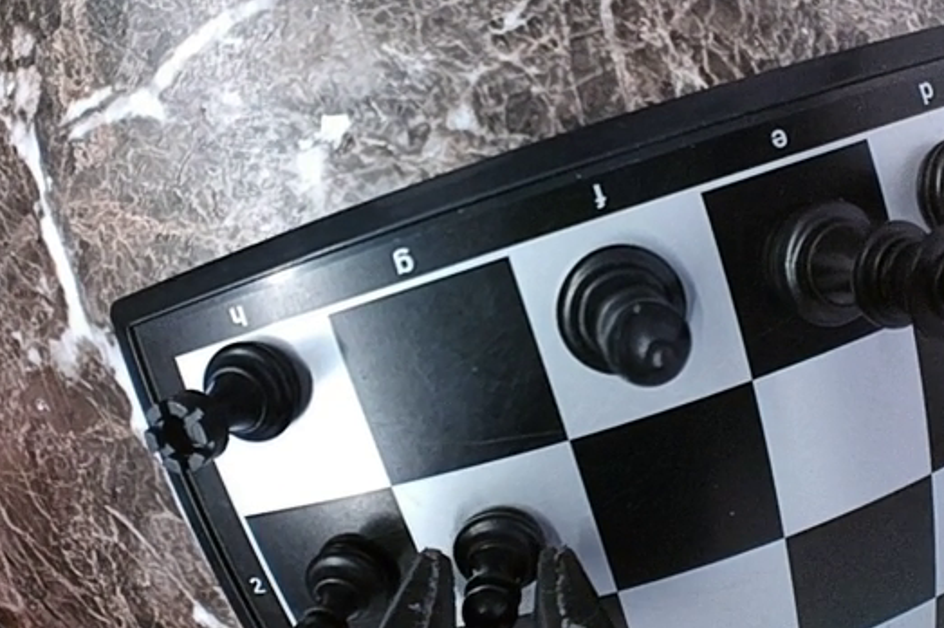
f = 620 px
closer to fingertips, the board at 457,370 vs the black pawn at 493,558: The black pawn
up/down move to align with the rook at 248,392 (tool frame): Up by 2.9 cm
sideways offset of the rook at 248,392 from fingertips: Left by 3.9 cm
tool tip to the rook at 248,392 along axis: 1.2 cm
